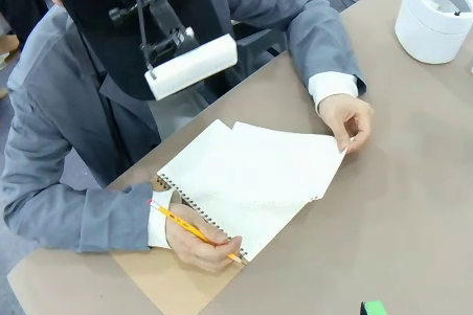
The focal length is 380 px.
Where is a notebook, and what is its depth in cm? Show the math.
Location: (249, 177)
Opposite edges: (204, 217), (296, 133)
Size in the image = √((296 − 204)² + (217 − 133)²) = 125 px
Physical size ≈ 19.9 cm
Depth = focal length × physical size ÷ size in the image = 380 × 19.9 ÷ 125 = 60.5 cm
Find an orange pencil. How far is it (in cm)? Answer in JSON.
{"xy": [160, 208], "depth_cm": 53.2}
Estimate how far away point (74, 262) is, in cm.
57.4
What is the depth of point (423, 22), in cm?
55.9
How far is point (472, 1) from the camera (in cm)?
52.6
